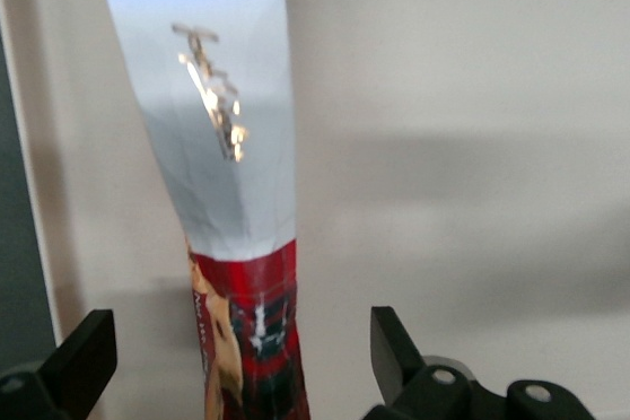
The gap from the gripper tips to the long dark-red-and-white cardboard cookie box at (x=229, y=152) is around 9 centimetres.
